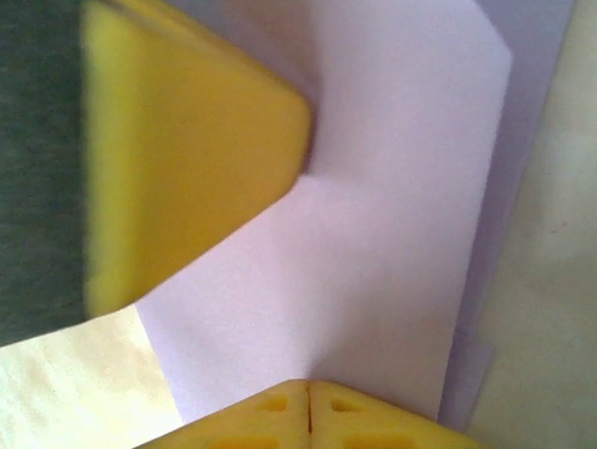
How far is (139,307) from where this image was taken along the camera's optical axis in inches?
4.88

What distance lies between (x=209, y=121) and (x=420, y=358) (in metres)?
0.053

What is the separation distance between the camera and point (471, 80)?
69 millimetres

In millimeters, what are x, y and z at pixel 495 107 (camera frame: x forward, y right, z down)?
(68, 28, -17)

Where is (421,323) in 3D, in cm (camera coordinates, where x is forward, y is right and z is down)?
(7.9, 2.1, 1.6)

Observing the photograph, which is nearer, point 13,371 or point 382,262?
point 382,262

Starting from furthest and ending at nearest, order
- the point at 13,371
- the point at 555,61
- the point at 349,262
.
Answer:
the point at 13,371 > the point at 349,262 > the point at 555,61

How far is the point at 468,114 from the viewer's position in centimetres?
7.0

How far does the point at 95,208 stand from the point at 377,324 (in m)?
0.052

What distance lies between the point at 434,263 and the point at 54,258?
0.054 metres

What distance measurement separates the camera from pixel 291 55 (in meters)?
0.086

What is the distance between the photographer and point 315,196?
8.8 cm

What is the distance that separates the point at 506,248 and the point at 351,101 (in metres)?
0.034

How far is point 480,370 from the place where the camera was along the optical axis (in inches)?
2.94

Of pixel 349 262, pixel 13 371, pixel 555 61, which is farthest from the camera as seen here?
pixel 13 371

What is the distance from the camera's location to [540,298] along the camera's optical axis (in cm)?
6.8

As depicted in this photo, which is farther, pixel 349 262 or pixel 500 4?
pixel 349 262

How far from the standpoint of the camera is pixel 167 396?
0.123 m

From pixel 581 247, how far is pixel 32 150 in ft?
0.222

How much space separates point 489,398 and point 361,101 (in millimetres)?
52

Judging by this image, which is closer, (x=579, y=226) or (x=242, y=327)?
(x=579, y=226)

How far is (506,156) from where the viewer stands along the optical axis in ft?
0.223

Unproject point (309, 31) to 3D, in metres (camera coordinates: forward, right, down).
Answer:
(0.083, 0.002, -0.034)
